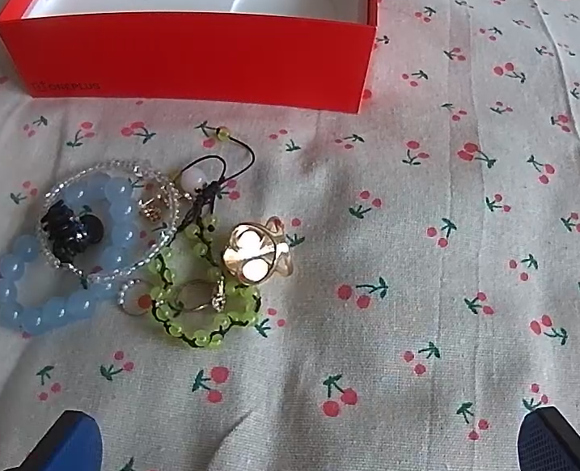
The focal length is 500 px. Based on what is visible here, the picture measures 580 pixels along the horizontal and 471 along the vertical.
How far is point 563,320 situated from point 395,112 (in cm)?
12.6

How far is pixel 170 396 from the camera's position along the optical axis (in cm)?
16.4

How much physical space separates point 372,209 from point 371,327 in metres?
0.050

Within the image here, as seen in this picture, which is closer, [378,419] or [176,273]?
[378,419]

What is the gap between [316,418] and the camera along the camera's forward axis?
161 mm

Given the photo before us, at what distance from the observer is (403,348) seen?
175 millimetres

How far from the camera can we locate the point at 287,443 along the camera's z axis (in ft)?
0.511

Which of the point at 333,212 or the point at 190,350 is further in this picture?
the point at 333,212

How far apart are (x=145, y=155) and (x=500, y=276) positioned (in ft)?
0.534

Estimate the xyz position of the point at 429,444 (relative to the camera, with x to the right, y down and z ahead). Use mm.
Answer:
(47, 71, 154)

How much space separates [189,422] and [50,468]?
0.084 metres

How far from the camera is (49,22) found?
0.193m

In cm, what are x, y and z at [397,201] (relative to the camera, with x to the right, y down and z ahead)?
(4.5, -1.4, 20.4)

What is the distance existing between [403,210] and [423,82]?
3.51 inches

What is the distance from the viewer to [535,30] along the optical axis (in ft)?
0.898

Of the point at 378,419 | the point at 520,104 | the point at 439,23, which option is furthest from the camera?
the point at 439,23

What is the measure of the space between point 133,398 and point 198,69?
0.145 m

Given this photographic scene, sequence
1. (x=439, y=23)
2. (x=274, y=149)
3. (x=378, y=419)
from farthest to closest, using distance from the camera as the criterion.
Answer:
(x=439, y=23) → (x=274, y=149) → (x=378, y=419)

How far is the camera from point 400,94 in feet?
0.800

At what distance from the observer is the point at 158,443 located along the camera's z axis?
0.508ft

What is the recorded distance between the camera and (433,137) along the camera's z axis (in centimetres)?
22.8

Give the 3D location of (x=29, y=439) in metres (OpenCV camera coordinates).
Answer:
(-0.096, 0.072, 0.152)
